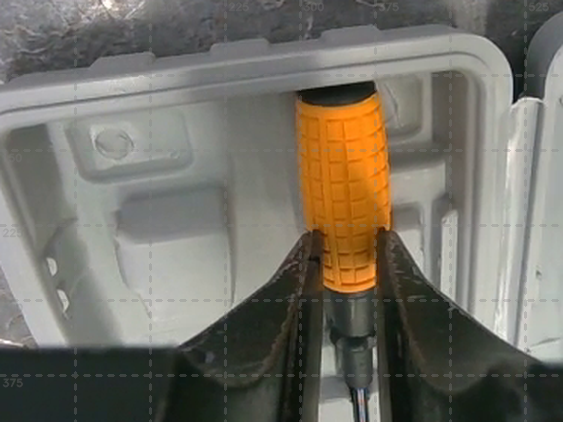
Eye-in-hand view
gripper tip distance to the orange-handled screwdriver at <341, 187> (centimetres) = 2
